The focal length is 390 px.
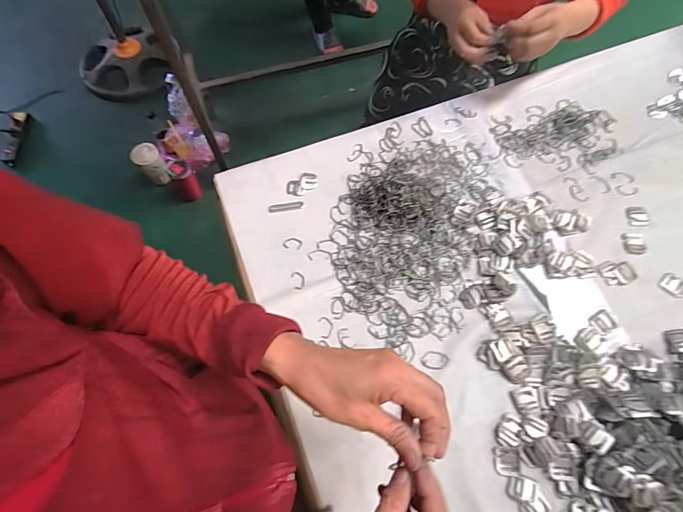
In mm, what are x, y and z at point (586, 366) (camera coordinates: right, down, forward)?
(334, 151, 532)

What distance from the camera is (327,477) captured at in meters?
0.500

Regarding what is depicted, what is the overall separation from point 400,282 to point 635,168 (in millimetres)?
488

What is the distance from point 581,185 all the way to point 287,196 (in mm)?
510

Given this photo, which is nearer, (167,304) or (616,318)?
(167,304)

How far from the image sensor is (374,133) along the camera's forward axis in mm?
728

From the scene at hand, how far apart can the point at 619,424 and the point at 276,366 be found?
0.477 m

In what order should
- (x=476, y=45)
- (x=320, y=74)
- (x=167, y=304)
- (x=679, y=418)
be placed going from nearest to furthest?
(x=167, y=304) → (x=679, y=418) → (x=476, y=45) → (x=320, y=74)

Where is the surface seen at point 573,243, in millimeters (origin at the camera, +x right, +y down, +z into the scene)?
(380, -21, 640)

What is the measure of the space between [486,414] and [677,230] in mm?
460

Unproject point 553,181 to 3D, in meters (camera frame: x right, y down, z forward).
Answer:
(0.376, -0.133, 0.691)

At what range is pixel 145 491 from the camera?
0.217 meters

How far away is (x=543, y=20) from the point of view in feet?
2.101

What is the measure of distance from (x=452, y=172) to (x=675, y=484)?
0.513 meters

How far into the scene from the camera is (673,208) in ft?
2.176

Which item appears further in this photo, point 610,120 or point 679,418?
point 610,120

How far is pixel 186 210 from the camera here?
155.9 centimetres

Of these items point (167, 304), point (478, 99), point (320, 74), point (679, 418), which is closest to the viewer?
point (167, 304)

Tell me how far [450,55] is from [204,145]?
1.072 meters

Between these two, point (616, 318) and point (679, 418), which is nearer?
point (679, 418)

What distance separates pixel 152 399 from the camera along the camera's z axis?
265 millimetres

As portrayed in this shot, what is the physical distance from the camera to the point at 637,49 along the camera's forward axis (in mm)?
832

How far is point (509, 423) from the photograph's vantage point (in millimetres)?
519
